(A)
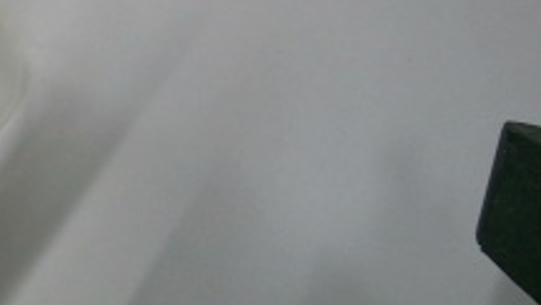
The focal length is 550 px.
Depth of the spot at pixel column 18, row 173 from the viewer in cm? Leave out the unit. 15.2
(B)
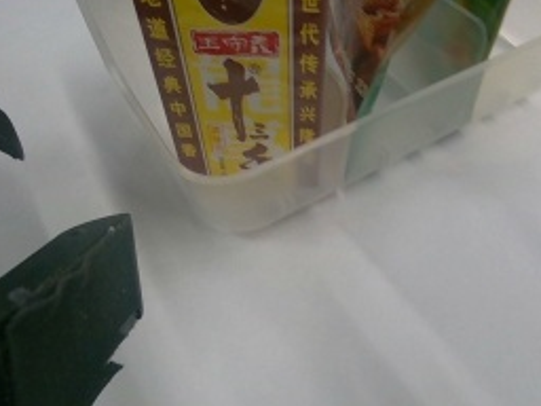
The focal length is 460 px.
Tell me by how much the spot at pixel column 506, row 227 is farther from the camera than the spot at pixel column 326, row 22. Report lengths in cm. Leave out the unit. 5.7
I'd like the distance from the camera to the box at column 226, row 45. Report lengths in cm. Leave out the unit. 15.0
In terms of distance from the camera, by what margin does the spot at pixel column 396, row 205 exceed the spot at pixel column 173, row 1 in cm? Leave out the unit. 7.2
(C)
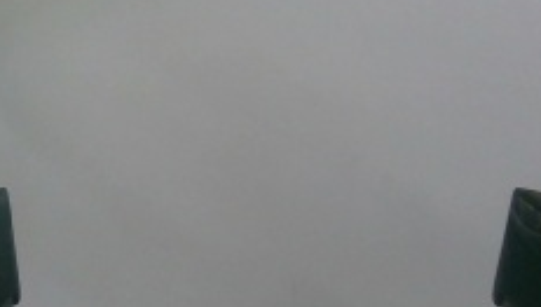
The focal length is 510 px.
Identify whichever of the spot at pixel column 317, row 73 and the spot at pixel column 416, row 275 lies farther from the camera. spot at pixel column 317, row 73
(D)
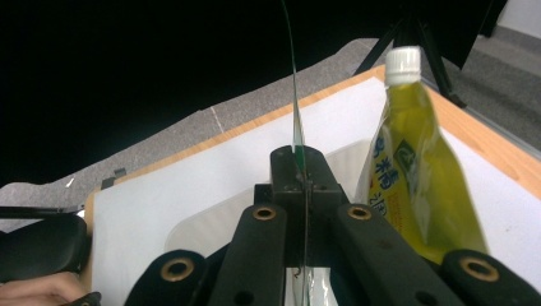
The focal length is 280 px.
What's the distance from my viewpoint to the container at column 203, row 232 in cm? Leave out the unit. 27.6
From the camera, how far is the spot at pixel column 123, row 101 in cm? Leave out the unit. 114.4
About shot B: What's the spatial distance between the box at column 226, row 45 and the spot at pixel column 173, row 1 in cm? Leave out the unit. 2.0
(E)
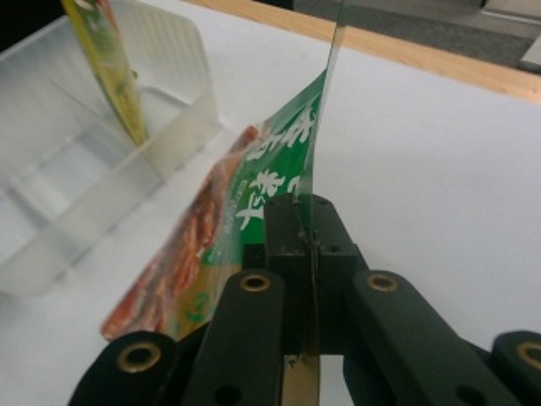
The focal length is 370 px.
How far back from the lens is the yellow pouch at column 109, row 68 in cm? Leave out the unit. 22.3
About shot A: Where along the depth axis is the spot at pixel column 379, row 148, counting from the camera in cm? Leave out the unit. 14.7
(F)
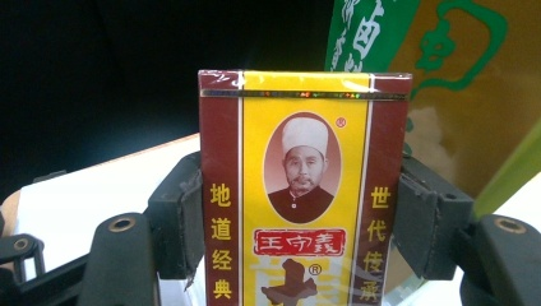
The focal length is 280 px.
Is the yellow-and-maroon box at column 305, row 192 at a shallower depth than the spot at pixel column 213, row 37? Yes.
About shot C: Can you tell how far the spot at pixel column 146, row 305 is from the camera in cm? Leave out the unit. 16.7
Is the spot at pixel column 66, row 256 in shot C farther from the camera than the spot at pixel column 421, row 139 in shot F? Yes.
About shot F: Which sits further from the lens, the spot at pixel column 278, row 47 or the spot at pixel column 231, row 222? spot at pixel column 278, row 47
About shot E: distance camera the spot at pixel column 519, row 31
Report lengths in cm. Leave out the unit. 132.2
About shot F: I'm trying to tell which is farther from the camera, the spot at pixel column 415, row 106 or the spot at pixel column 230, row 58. spot at pixel column 230, row 58
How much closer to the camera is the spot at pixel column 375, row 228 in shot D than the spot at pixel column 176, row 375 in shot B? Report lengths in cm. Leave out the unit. 11.8
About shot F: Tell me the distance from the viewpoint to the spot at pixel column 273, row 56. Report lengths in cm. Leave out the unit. 127.0
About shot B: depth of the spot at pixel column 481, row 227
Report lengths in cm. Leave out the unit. 19.9
